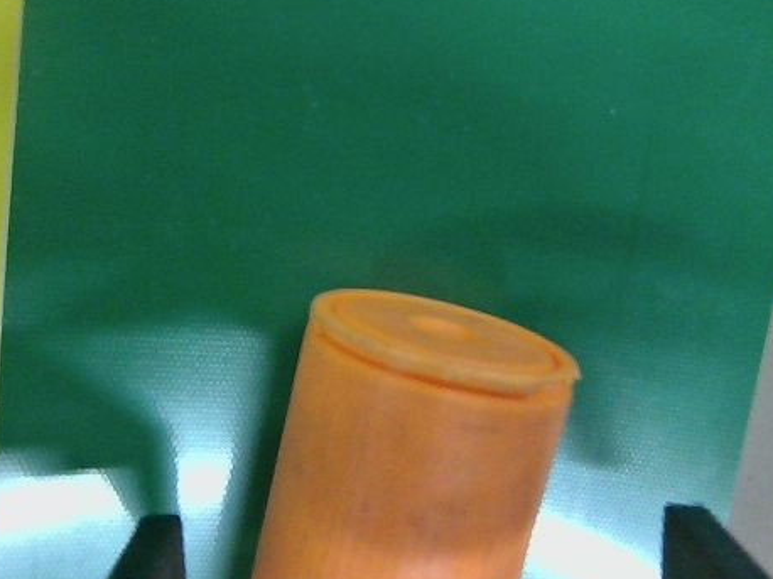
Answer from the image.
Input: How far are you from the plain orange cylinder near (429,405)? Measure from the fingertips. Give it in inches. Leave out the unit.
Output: 1.8
